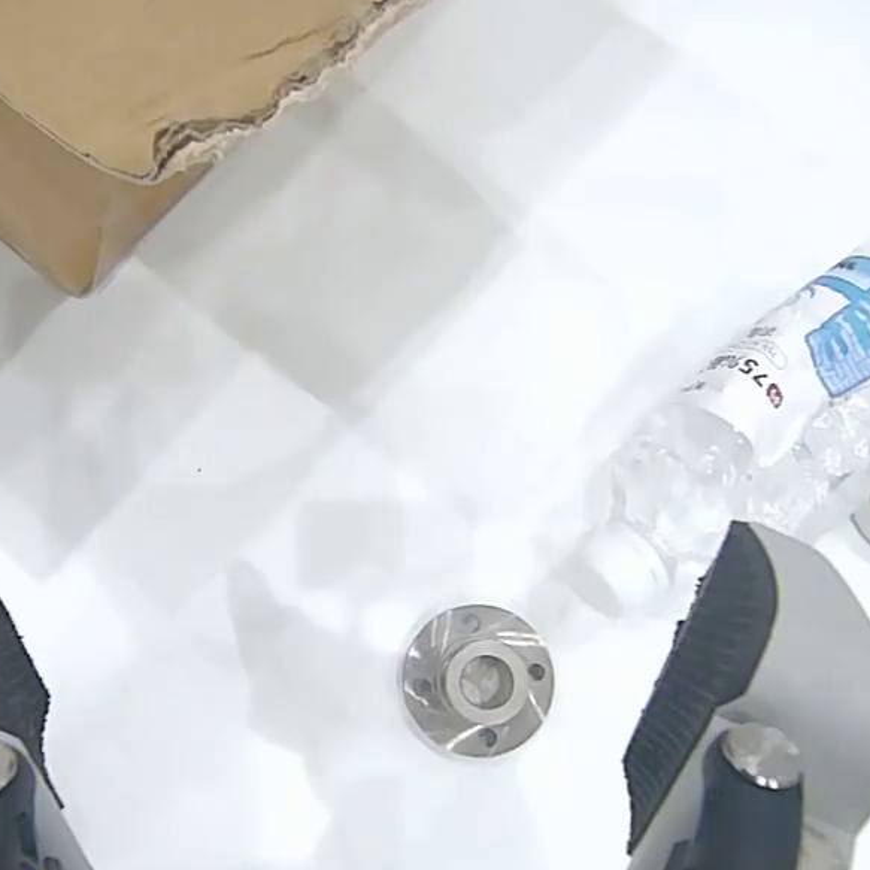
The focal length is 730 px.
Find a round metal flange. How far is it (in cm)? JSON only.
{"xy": [475, 673], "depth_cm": 27.3}
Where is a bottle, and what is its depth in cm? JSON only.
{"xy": [833, 388], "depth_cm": 23.9}
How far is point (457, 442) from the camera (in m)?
0.29
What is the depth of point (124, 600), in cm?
27.5
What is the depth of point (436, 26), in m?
0.32
